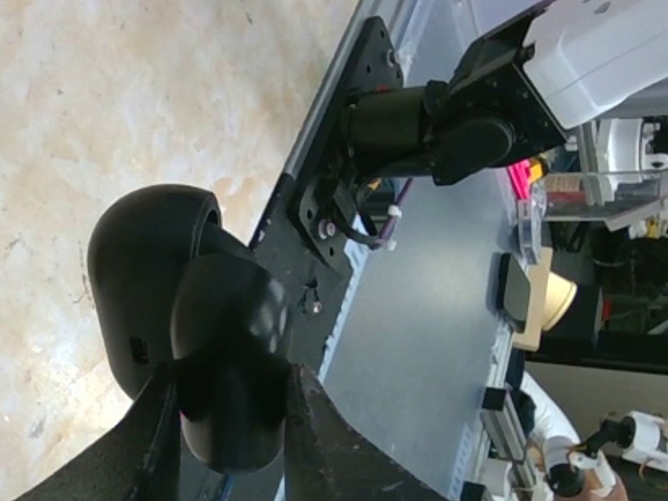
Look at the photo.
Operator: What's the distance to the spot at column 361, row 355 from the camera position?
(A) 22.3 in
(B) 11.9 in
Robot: (A) 22.3 in
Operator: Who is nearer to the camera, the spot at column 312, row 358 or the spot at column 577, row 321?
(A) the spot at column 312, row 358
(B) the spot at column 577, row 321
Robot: (A) the spot at column 312, row 358
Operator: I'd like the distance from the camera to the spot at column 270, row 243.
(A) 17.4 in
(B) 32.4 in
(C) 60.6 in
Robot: (A) 17.4 in
